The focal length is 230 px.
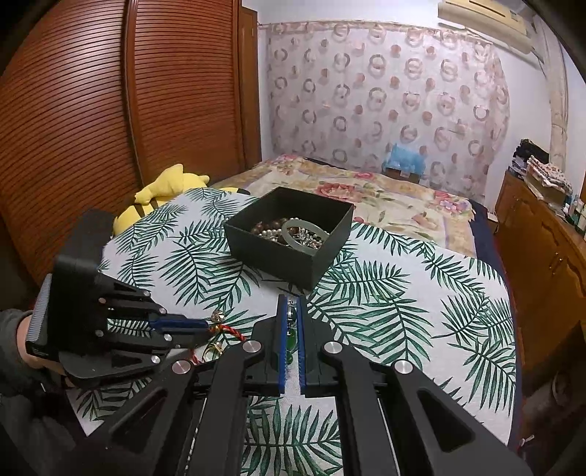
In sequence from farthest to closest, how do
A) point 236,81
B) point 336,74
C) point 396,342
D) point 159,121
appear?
point 336,74 > point 236,81 > point 159,121 > point 396,342

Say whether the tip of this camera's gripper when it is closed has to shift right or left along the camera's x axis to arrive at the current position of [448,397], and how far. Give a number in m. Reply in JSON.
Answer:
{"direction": "right", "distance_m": 0.049}

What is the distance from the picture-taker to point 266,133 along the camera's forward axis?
2236 mm

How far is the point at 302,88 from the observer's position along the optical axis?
176.9cm

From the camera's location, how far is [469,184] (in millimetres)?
1467

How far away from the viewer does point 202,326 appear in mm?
201

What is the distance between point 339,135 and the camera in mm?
1901

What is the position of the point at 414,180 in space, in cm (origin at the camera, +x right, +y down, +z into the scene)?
(101.1, -55.3, 161.1)

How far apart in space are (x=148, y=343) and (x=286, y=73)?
93.97 inches

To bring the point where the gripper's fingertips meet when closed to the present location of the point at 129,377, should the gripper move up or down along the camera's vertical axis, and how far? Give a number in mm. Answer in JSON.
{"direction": "down", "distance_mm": 57}

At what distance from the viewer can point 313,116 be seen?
1898 mm

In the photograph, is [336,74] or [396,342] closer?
[396,342]

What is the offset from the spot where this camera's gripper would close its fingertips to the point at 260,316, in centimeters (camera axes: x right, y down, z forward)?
(-3.5, 3.7, 10.4)

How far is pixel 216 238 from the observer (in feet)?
1.138

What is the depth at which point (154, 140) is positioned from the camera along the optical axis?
807 mm

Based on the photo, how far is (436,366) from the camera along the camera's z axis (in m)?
0.167

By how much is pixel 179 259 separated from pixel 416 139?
2.025 m

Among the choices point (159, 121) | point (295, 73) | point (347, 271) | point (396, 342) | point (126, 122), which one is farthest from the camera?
point (295, 73)

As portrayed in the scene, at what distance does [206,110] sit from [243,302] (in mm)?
1176

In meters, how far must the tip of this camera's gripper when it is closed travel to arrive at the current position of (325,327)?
0.037

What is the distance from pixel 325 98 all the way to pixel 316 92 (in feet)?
0.333

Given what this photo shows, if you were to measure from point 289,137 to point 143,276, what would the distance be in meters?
2.220

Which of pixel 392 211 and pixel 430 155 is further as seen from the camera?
pixel 430 155

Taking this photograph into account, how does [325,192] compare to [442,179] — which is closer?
[325,192]

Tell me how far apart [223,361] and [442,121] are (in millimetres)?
2129

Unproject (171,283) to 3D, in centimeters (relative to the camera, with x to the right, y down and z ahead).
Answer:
(-16.2, 4.9, 27.0)

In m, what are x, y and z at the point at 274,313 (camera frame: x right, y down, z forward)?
(-0.019, 0.071, 0.235)
